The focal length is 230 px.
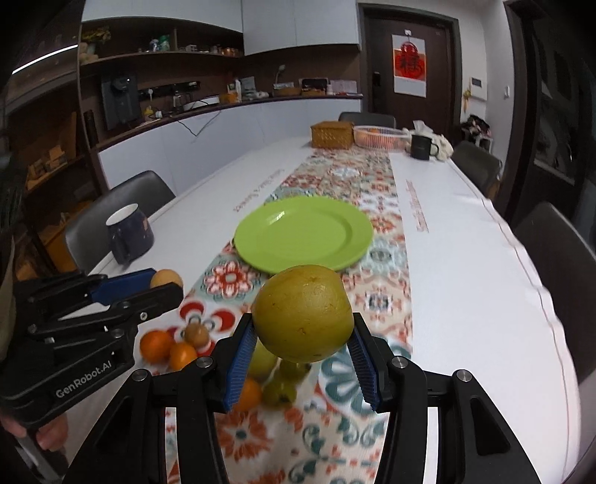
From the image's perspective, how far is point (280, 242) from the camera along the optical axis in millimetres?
360

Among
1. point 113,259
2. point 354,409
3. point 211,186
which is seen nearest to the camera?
point 354,409

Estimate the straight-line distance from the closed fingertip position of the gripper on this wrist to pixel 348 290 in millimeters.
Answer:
162

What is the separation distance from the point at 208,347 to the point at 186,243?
0.762ft

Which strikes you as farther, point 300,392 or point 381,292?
point 381,292

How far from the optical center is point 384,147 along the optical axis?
2.737 feet

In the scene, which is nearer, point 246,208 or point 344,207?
point 344,207

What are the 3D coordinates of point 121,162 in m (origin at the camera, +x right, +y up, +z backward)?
(-0.812, 0.427, -0.735)

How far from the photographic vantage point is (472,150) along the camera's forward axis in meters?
0.65

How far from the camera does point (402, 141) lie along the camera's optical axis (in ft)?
2.71

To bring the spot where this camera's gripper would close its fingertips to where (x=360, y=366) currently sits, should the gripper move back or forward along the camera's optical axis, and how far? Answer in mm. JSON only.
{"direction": "back", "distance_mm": 41}

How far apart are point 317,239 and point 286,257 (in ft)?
0.21

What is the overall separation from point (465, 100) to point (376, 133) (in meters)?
1.66

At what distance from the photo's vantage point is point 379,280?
0.29 metres

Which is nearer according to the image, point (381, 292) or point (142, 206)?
point (381, 292)

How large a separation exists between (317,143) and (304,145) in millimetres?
90

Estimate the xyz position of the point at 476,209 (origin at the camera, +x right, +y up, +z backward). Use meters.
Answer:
(0.434, 0.116, -0.442)

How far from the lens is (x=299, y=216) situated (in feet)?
1.36

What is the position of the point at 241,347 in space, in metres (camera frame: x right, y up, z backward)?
(-0.024, -0.036, -0.085)

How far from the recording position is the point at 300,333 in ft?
0.30

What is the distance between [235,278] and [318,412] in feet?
0.68

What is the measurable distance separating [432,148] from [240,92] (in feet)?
5.18

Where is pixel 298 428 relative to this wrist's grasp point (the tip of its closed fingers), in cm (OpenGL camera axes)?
(-0.4, -11.2, -2.9)

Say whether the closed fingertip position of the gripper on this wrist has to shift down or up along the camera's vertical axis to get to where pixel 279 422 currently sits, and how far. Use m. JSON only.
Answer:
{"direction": "down", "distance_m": 0.108}

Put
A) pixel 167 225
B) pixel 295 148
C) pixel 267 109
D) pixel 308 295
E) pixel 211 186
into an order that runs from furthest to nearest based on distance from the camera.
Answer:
1. pixel 267 109
2. pixel 295 148
3. pixel 211 186
4. pixel 167 225
5. pixel 308 295

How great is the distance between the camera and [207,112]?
1158 mm

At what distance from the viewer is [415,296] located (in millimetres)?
263
